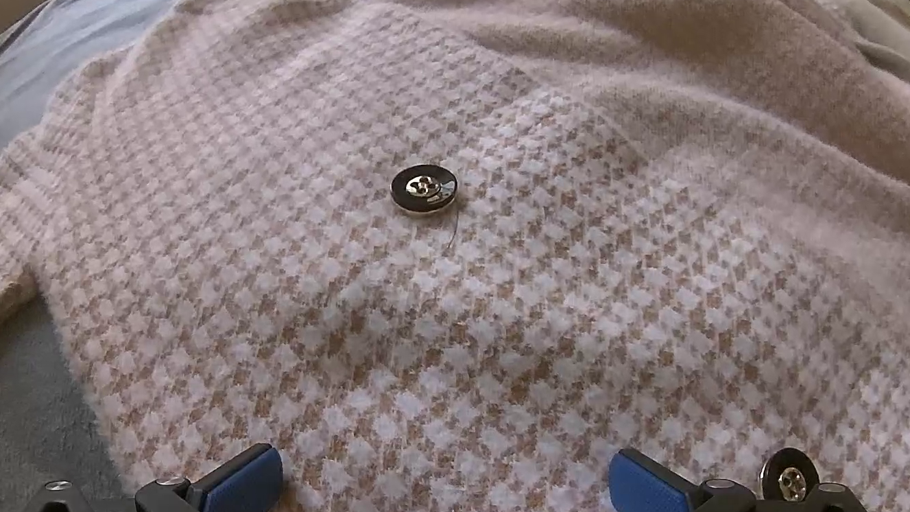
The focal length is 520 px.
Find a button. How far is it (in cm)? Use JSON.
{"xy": [424, 190], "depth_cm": 21.9}
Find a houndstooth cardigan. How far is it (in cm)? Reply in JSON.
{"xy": [415, 290], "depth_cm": 19.5}
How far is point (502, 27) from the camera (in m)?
0.289
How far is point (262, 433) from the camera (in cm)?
16.7
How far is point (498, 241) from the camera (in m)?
0.207
